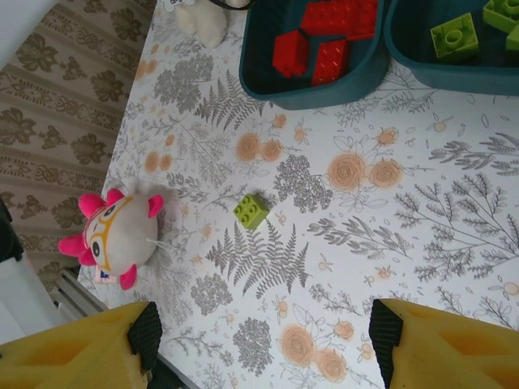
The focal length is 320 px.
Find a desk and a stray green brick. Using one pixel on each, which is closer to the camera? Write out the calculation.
Desk: at (365, 244), depth: about 31.6 cm
Stray green brick: at (252, 211), depth: about 38.2 cm
Compare the depths: 31.6 < 38.2
Closer: desk
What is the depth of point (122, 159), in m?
0.620
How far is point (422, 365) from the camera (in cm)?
6.6
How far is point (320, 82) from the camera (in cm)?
35.3
